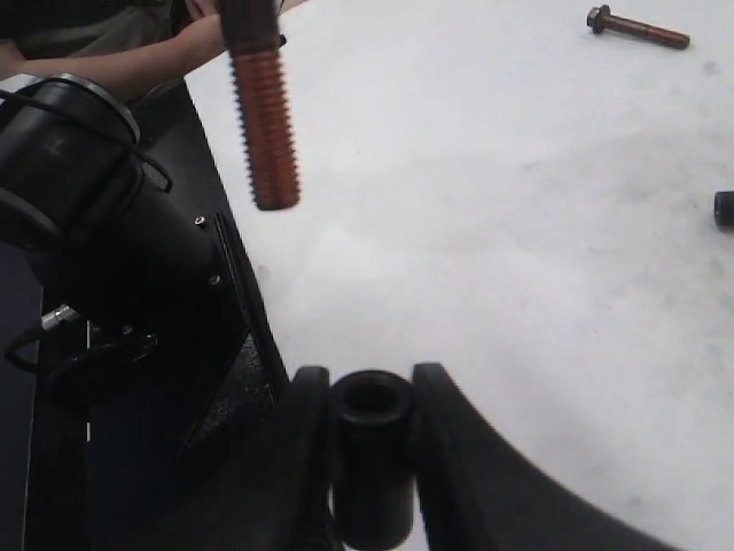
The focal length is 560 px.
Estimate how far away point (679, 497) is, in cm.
23.5
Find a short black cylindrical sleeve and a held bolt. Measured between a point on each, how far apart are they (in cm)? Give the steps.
Short black cylindrical sleeve: pixel (374, 458), depth ~ 10.5 cm
Held bolt: pixel (262, 126), depth ~ 10.3 cm
Difference in the image plane ~ 6.5 cm
Depth difference = 10.5 - 10.3 = 0.2 cm
Straight-line distance = sqrt(difference in the image plane**2 + depth difference**2) = sqrt(6.5**2 + 0.2**2) = 6.5 cm
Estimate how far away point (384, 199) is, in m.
0.41
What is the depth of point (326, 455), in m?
0.11
